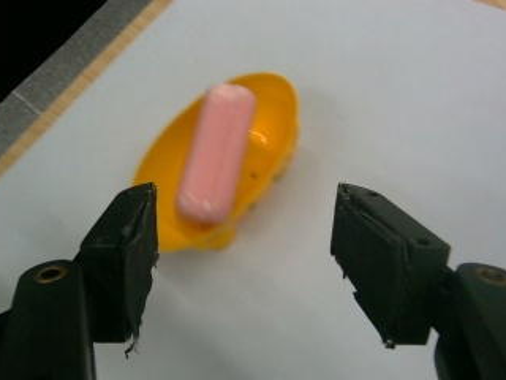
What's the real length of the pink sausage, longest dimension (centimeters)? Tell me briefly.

It measures roughly 8.1 cm.

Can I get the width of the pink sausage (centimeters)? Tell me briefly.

Close to 3.1 cm.

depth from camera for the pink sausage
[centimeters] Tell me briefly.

Depth: 19.4 cm.

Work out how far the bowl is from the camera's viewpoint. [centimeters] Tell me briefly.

The camera is 22.8 cm from the bowl.

